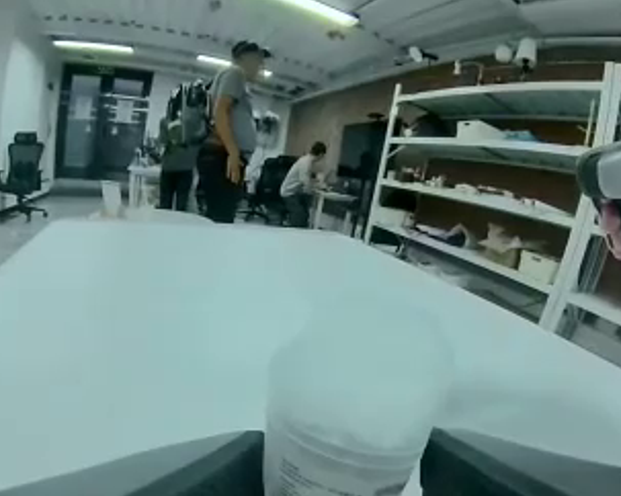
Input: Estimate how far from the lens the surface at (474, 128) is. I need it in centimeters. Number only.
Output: 226.8
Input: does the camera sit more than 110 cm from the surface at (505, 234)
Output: Yes
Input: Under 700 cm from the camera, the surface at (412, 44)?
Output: Yes
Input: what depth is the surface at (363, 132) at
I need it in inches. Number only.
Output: 162.5
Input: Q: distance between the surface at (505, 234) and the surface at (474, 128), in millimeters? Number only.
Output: 912
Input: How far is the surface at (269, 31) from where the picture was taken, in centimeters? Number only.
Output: 429.0
